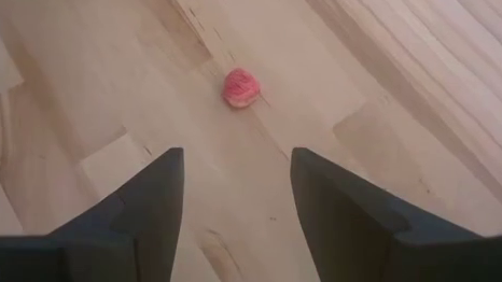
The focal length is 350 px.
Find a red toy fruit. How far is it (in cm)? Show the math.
Position in the image: (241, 85)
Endpoints: (226, 101), (252, 75)
Span in pixels = √((252 − 226)² + (101 − 75)²) = 37 px
True span ≈ 2.9 cm
Distance = focal length × true span / span in pixels = 350 × 2.9 / 37 = 27.4 cm
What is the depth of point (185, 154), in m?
0.264
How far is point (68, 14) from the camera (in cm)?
29.7
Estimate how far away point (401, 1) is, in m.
0.346
